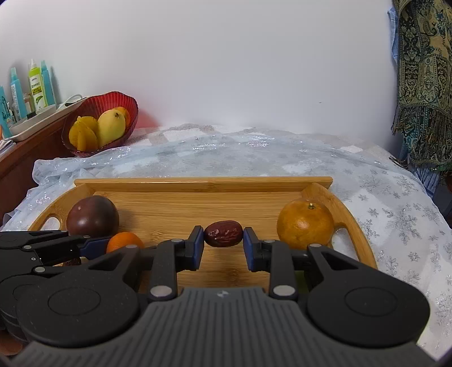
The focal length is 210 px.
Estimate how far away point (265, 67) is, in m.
0.463
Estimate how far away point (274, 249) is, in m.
0.093
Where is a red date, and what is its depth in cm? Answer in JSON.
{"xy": [223, 234], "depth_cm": 13.6}
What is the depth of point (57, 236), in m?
0.143
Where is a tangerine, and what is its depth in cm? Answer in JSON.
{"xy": [305, 223], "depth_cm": 16.5}
